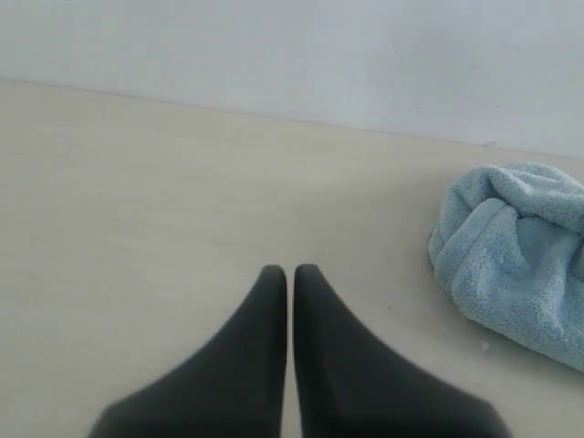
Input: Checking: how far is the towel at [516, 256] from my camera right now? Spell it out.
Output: Thirty-four centimetres.
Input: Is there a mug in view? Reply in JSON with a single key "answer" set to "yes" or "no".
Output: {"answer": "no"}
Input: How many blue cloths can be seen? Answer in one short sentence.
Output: There is one blue cloth.
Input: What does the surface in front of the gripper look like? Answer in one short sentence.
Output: It is a flat, pale beige surface.
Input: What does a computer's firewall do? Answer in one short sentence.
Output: It filters network traffic to block unwanted connections.
